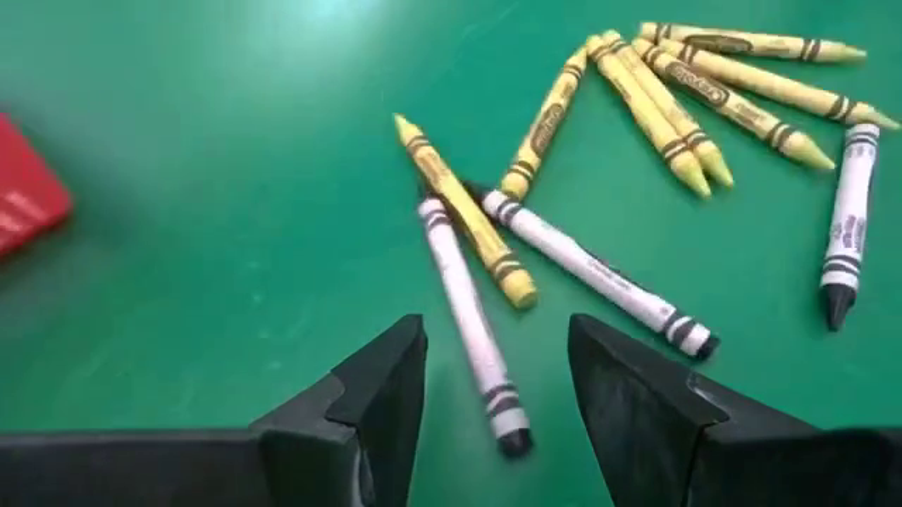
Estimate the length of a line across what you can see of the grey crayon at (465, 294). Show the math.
Actual size ≈ 8.7 cm
Edge pixels: (433, 197), (520, 457)
Apparent size = √((520 − 433)² + (457 − 197)²) = 274 px
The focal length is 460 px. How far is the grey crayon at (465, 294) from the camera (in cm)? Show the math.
Distance = focal length × actual size ÷ apparent size = 460 × 8.7 ÷ 274 = 14.6 cm
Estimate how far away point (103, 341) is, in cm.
14.0
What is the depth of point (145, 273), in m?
0.15
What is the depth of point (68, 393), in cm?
13.1
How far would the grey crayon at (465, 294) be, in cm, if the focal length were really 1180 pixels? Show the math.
Distance = focal length × actual size ÷ apparent size = 1180 × 8.7 ÷ 274 = 37.5 cm
